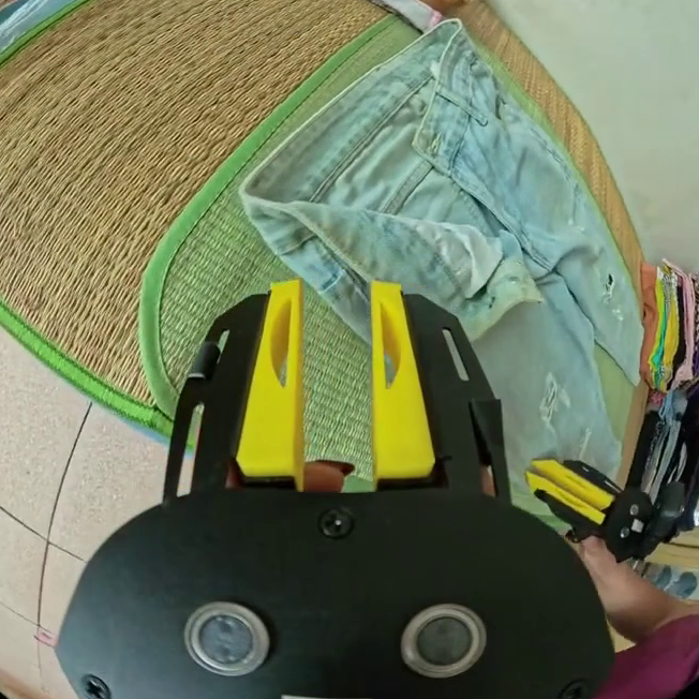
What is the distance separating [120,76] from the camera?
140mm

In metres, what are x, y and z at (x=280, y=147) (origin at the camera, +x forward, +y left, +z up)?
(0.214, 0.059, 0.170)

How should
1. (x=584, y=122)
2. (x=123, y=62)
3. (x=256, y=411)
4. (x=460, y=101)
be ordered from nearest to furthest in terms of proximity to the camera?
(x=256, y=411)
(x=123, y=62)
(x=460, y=101)
(x=584, y=122)

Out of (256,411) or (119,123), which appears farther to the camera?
(119,123)

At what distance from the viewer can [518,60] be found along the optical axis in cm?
43.2

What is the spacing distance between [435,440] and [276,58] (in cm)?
35.5

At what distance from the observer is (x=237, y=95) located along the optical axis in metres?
0.20

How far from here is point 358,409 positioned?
0.26 metres

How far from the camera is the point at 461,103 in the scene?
287mm

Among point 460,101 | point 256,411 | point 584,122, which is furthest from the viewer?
point 584,122

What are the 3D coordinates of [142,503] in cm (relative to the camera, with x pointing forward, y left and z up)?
(68.2, 56.7, -46.1)

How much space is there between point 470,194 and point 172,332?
1.090 feet

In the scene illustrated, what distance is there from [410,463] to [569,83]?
1083mm

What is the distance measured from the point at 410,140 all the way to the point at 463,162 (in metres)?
0.08

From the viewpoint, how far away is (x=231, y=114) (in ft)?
0.64

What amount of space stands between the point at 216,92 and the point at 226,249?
15.4 centimetres

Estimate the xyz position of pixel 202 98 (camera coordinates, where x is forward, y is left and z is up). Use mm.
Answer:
(181, 130, 212)

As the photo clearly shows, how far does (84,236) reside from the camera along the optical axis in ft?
0.51

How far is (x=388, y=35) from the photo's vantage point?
26.7 cm

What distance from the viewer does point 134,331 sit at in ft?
0.59

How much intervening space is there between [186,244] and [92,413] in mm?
729

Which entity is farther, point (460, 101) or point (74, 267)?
point (460, 101)

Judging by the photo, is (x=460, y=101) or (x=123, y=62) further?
(x=460, y=101)
